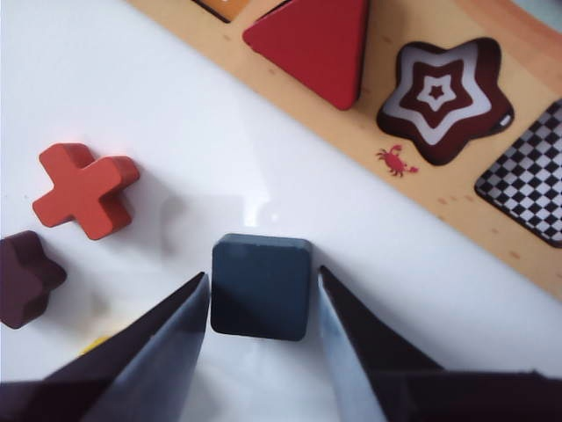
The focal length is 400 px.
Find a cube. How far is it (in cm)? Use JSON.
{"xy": [260, 289], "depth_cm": 13.1}
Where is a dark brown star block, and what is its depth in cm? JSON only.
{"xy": [30, 274], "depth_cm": 14.1}
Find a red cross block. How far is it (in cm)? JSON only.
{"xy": [89, 184], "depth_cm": 13.3}
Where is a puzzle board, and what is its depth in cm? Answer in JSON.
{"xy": [445, 24], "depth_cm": 10.4}
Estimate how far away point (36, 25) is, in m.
0.13
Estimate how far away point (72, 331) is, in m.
0.16
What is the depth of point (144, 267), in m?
0.15
